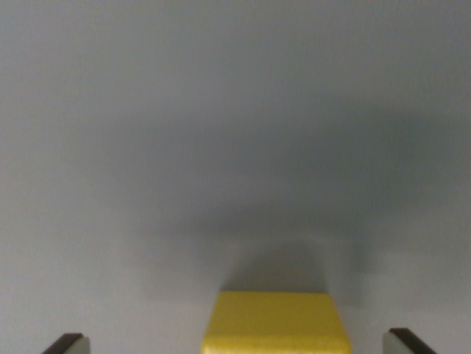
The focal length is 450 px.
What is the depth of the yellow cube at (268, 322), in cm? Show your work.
Real size ≈ 4.2 cm
Endpoints: (209, 322), (341, 322)
Size in the image = 341 - 209 = 132 px
Distance from the camera = focal length * real size / size in the image = 450 * 4.2 / 132 = 14.3 cm
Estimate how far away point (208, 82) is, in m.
0.165
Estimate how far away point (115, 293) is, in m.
0.176
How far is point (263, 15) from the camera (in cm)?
16.2
